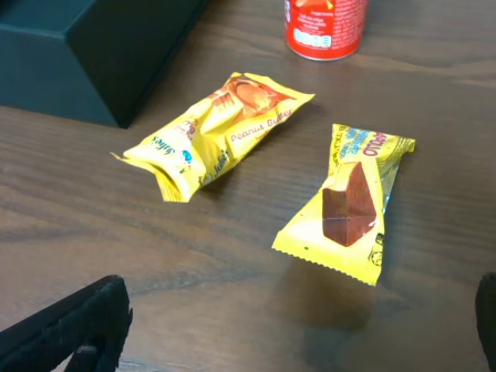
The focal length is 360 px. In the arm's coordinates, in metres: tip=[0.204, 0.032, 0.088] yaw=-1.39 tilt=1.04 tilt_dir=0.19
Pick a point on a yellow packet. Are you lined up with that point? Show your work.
Yellow packet: pixel (200, 145)
Spot straight below the gripper: (298, 358)
Offset right in the picture ≈ -0.057 m
Offset up in the picture ≈ 0.105 m
Picture right, in the arm's axes = (cos(yaw), sin(yaw)) = (cos(-1.39), sin(-1.39)) = (0.180, -0.984)
Picture up, in the arm's axes = (-sin(yaw), cos(yaw)) = (0.984, 0.180)
Move = offset right × picture right + offset up × picture up = -0.057 × (0.180, -0.984) + 0.105 × (0.984, 0.180) = (0.093, 0.075) m
New position = tip + move = (0.204, 0.032) + (0.093, 0.075) = (0.297, 0.107) m
Distance to move = √(0.093² + 0.075²) = 0.119 m
Lined up (within 0.02 m)? 0.119 ≥ 0.02, so no
